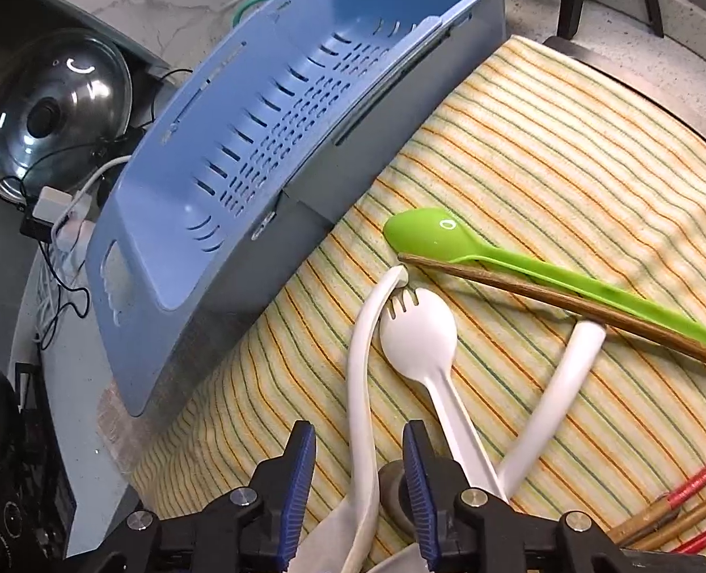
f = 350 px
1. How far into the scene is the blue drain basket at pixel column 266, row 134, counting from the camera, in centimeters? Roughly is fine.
about 26 cm
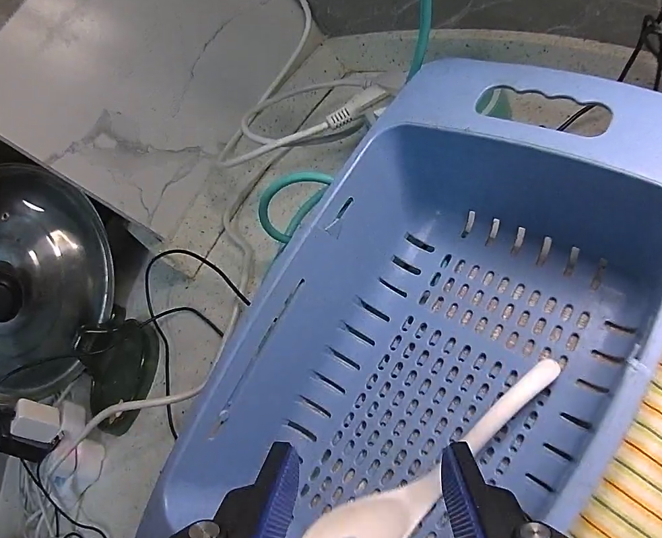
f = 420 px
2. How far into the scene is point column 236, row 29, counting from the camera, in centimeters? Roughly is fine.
about 37 cm
